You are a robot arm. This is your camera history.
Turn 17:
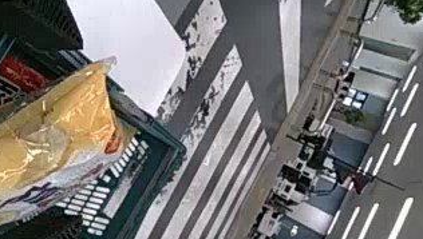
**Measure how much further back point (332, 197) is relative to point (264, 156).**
It's 24.4 ft farther away.

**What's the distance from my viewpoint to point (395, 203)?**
About 20.5 ft from the camera.

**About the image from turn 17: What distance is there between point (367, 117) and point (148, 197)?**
I'd say 51.7 ft.

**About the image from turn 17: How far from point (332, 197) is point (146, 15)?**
Somewhere around 48.5 ft.

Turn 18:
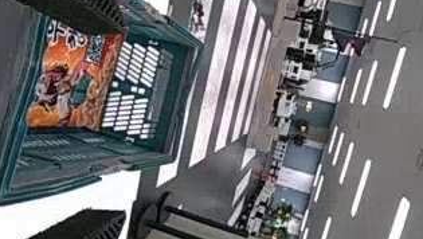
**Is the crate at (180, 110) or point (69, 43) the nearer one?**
Point (69, 43).

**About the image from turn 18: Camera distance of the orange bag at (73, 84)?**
It's roughly 1.3 ft from the lens.

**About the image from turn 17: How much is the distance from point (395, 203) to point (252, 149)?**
Approximately 12.0 ft.

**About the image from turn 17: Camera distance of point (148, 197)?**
That's 1.3 ft.

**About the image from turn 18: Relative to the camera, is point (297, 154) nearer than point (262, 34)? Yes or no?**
no

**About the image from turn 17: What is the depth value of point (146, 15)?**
I'd say 1.6 ft.

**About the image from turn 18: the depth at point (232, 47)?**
Roughly 12.3 ft.

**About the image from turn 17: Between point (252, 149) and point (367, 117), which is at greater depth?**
Point (367, 117).

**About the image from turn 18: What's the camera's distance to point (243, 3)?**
I'd estimate 12.1 ft.

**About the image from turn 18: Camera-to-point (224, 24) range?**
Somewhere near 10.6 ft.

